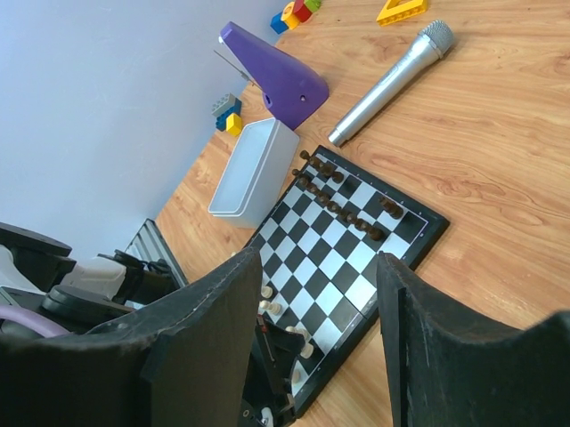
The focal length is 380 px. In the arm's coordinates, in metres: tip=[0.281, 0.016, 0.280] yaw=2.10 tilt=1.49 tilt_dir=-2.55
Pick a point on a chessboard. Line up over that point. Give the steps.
Chessboard: pixel (319, 253)
Going straight down, the gripper lands at: (505, 372)
Gap right in the picture ~ -0.200 m
Gap up in the picture ~ 0.171 m
Picture right, in the arm's axes = (cos(yaw), sin(yaw)) = (cos(2.10), sin(2.10)) = (-0.505, 0.863)
Picture up, in the arm's axes = (-sin(yaw), cos(yaw)) = (-0.863, -0.505)
Move = gap right * picture right + gap up * picture up = -0.200 * (-0.505, 0.863) + 0.171 * (-0.863, -0.505) = (-0.047, -0.259) m
Target = tip + move = (0.281, 0.016) + (-0.047, -0.259) = (0.234, -0.243) m
Length of the move = sqrt((-0.047)**2 + (-0.259)**2) = 0.263 m
Lined up to begin with (within 0.02 m)? 0.263 >= 0.02, so no
